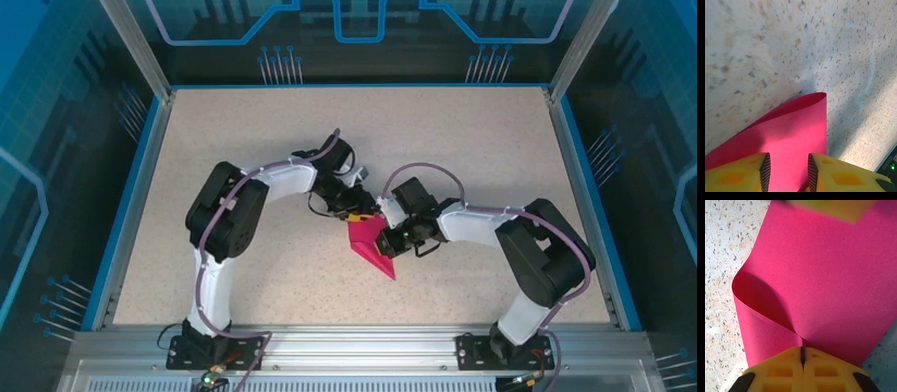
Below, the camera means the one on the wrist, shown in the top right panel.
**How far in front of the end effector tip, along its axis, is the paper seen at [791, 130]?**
Around 1.7 centimetres.

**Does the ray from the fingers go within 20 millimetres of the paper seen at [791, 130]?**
Yes.

